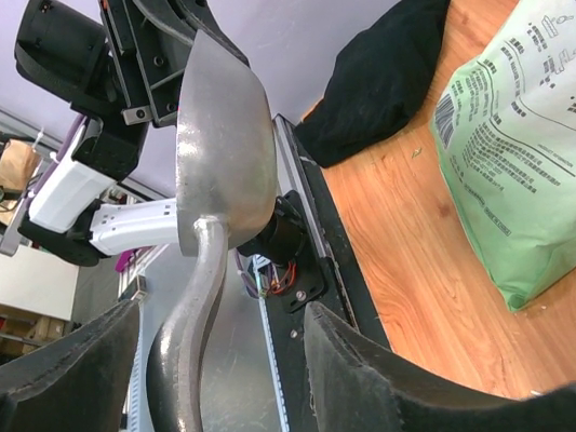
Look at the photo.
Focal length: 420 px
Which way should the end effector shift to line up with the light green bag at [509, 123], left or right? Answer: Right
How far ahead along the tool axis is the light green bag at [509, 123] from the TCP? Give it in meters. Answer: 0.200m
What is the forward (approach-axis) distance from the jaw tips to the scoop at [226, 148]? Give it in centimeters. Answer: 5.9cm
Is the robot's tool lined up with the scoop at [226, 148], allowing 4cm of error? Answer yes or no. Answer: Yes
